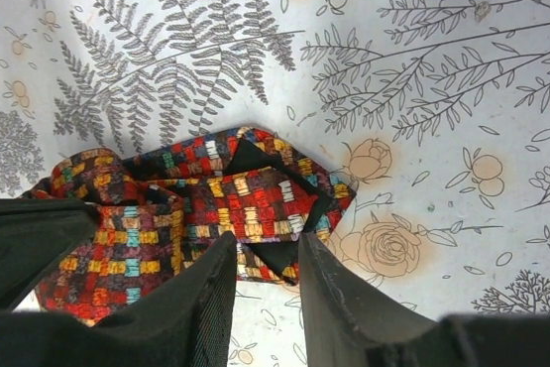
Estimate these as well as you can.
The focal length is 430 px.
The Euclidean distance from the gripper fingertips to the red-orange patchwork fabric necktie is 2.0 inches.
